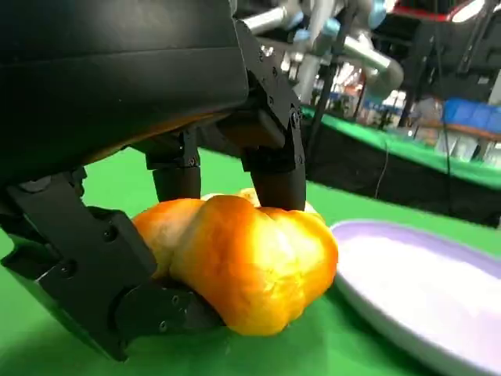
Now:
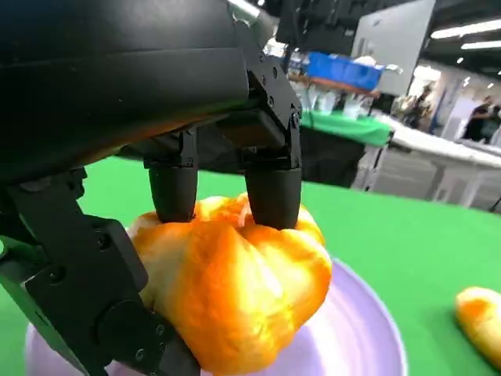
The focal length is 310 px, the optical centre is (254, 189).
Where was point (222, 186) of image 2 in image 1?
[383, 211]
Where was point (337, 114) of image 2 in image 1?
[476, 162]
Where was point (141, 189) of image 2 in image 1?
[320, 203]
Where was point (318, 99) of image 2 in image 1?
[456, 146]
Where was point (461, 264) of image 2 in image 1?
out of view
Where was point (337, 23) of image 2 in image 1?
[469, 72]
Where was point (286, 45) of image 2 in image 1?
[407, 93]
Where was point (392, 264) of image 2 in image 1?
out of view
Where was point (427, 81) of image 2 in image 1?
out of view
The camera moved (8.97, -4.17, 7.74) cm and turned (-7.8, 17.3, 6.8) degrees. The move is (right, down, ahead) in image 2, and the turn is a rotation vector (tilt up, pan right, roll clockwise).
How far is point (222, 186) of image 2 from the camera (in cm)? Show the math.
Same point in image 1: (383, 211)
Lens distortion: small
With the camera's turn undone = (383, 211) rotated by (7.8, -17.3, -6.8) degrees = (282, 159)
Shift in x = 282 − 222 = 60 px
Pixels from centre = 282 − 254 = 28 px
Depth = (focal length × move right − pixels from centre × move ahead) / shift = (310 × 8.97 − 28 × 7.74) / 60 = (2780.7 − 216.72) / 60 = 2563.98 / 60 = 42.7 cm
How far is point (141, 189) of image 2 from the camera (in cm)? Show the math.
Same point in image 1: (320, 203)
Lens distortion: small
With the camera's turn undone = (320, 203) rotated by (7.8, -17.3, -6.8) degrees = (224, 158)
Shift in x = 224 − 141 = 83 px
Pixels from centre = 224 − 254 = -30 px
Depth = (focal length × move right − pixels from centre × move ahead) / shift = (310 × 8.97 − (-30) × 7.74) / 83 = (2780.7 − (-232.2)) / 83 = 3012.9 / 83 = 36.3 cm
